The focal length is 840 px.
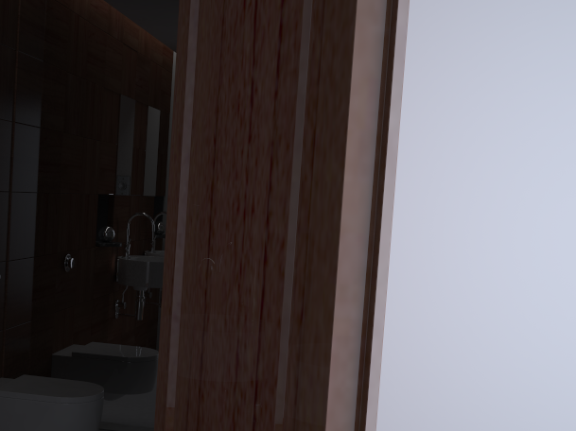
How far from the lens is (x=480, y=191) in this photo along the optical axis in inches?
48.9

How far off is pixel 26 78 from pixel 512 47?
3.06m

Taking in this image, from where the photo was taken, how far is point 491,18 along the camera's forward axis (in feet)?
4.06

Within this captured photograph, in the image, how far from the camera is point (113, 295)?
13.2ft

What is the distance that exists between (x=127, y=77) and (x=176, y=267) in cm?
299

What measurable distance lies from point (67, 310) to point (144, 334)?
1.32 feet

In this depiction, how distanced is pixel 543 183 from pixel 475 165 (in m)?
0.10

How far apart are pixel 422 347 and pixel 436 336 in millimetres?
27

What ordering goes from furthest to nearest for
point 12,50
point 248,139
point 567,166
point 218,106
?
point 12,50 > point 567,166 > point 218,106 > point 248,139

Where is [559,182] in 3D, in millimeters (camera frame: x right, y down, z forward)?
(386, -46, 1231)

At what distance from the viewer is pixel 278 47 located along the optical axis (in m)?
0.78

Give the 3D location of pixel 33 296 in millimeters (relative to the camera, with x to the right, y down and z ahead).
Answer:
(-1257, 399, 4061)

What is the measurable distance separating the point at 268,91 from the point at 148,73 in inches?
130

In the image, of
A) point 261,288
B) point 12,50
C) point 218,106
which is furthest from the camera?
point 12,50

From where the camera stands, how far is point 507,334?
1.24 m

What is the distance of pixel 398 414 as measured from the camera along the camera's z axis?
1261 millimetres

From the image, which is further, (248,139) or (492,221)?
(492,221)

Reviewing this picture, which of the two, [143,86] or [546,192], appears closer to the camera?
[546,192]

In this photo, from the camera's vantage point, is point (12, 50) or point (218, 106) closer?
point (218, 106)

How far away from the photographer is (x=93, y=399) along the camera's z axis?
3.48 m

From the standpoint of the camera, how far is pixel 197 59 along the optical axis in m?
1.11

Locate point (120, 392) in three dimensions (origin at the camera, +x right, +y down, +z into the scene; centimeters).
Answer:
(-82, 87, 402)

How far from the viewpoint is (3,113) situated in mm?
3645
